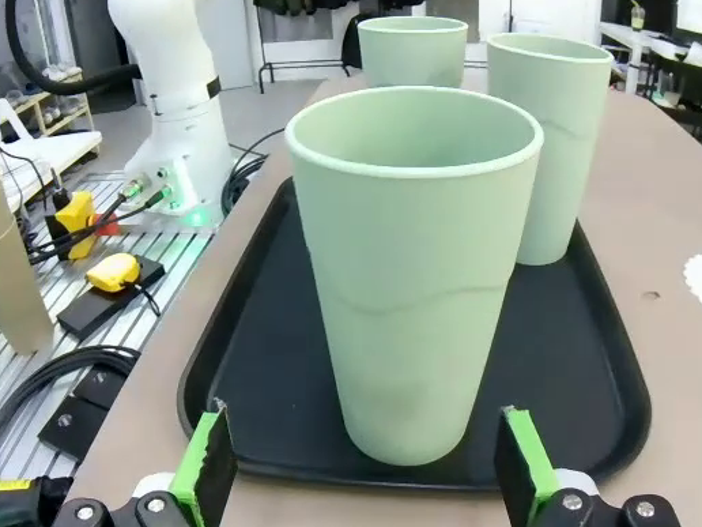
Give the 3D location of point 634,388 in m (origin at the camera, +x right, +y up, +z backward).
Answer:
(0.160, -0.069, -0.241)

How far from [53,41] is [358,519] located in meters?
4.046

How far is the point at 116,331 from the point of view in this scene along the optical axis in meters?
0.547

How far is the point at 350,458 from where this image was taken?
235 mm

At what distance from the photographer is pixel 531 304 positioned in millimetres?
321

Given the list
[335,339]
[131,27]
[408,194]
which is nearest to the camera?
[408,194]

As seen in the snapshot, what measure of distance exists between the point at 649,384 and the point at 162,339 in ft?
1.035

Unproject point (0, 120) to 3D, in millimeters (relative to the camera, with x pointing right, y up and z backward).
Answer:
(-778, 328, -874)

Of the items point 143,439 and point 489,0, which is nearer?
point 143,439

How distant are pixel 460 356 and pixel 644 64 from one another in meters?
2.983

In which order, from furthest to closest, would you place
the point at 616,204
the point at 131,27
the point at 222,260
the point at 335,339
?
the point at 131,27, the point at 616,204, the point at 222,260, the point at 335,339

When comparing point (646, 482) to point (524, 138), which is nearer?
point (524, 138)

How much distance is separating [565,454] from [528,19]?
4.125 metres

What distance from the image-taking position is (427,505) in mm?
212

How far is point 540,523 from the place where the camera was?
82mm

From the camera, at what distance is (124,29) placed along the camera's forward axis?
55.0 cm

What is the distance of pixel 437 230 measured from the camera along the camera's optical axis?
138mm

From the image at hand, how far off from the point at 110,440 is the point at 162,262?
1.440ft

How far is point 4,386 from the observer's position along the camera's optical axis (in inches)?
18.67

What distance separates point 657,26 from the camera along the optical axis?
10.975 ft

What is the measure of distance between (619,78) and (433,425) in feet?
10.699

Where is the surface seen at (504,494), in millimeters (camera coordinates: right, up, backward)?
(41, -62, -119)
